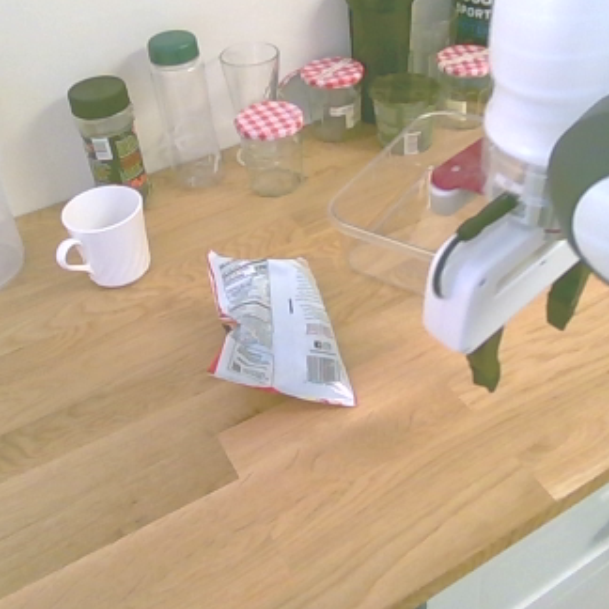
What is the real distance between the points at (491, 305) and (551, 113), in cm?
13.0
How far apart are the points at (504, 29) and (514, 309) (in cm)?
19.0
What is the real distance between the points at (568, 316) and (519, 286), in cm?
13.3
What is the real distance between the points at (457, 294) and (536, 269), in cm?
7.3
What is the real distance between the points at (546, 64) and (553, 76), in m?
0.007
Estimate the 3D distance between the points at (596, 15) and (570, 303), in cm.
28.3
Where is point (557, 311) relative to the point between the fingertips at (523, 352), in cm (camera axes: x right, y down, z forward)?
2.9, -3.2, 0.6
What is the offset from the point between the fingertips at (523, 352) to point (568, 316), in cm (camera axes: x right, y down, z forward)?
3.5, -2.8, -0.1
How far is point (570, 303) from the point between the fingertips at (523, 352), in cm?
5.3
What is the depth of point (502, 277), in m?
0.457
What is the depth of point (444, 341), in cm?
46.5
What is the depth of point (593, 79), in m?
0.369
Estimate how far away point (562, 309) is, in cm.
58.5
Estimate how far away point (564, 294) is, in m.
0.574
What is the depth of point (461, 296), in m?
0.435
